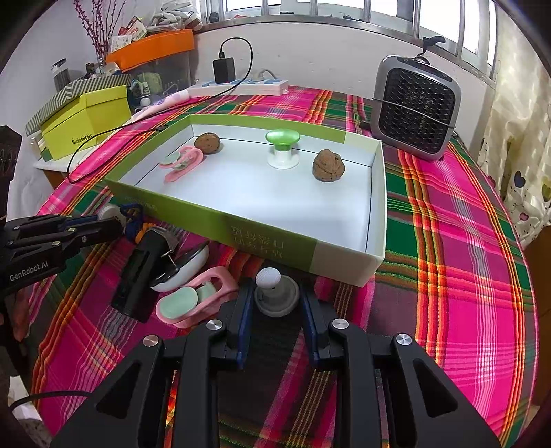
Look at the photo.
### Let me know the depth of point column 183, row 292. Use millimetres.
Close to 103 mm.

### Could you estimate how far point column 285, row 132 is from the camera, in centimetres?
It's about 19.2 cm away.

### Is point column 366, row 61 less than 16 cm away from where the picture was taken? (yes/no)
No

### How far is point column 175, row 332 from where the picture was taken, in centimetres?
Close to 10.9 cm.

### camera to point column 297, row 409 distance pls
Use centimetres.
Its depth is about 8.2 cm.

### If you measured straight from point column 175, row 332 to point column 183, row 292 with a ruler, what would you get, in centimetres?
I'd say 3.2 cm.

